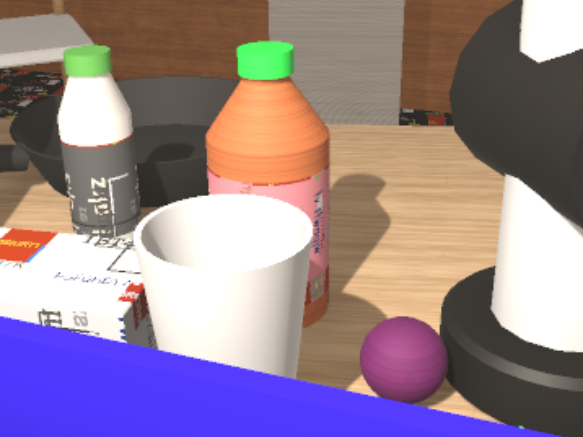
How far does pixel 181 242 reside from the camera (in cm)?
37.7

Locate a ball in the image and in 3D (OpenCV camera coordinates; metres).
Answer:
[404,359], at (0.052, 0.066, 0.389)

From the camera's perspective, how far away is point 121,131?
0.53 m

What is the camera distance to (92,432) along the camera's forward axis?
34.1 centimetres

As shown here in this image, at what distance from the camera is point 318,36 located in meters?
1.88

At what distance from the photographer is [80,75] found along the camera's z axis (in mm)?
510

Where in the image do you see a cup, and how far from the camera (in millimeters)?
(227,300), 319 millimeters

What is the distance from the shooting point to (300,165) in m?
0.43

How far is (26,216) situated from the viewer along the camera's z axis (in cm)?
62.0
